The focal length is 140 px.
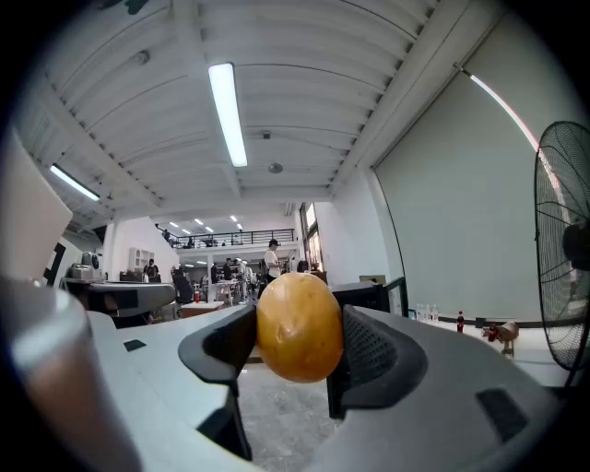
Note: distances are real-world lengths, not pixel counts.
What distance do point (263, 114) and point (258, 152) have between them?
642 millimetres

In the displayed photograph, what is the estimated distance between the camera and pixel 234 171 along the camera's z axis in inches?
85.02

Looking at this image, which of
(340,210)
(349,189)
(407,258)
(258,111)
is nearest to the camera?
(258,111)

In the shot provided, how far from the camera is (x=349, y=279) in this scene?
2.615 metres

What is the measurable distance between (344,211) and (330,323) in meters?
2.855

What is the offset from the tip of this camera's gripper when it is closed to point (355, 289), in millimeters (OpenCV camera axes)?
(367, 276, 693)

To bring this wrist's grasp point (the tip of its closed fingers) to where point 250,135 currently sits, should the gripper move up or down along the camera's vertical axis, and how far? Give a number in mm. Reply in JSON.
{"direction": "up", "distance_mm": 1459}

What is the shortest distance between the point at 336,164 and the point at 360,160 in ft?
1.711

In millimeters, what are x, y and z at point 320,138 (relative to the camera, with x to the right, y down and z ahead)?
(348, -1485, 1836)

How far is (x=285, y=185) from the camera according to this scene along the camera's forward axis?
293.9 cm

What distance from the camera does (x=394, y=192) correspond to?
67.17 inches

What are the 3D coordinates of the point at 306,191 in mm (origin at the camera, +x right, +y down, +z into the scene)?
(207, -1024, 3025)

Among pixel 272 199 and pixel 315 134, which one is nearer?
pixel 315 134

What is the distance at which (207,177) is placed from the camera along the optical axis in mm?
2253

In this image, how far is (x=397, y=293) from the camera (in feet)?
2.845

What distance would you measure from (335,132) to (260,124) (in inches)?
41.95

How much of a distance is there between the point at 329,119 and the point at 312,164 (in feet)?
2.995

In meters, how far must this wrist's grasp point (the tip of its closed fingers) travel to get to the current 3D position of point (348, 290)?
0.825

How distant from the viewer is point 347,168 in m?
2.298

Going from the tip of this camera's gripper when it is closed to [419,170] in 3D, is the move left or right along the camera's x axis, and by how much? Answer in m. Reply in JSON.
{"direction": "right", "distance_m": 1.462}

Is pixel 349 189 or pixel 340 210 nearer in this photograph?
pixel 349 189

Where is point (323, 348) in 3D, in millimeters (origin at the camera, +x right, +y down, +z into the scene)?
(15, 66, 69)

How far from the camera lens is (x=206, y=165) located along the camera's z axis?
1828 mm

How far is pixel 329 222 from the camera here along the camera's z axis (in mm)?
3474

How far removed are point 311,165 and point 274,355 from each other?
274.0 cm

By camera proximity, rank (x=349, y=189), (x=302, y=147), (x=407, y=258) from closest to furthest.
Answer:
(x=407, y=258) → (x=302, y=147) → (x=349, y=189)

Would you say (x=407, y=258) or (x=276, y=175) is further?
(x=276, y=175)
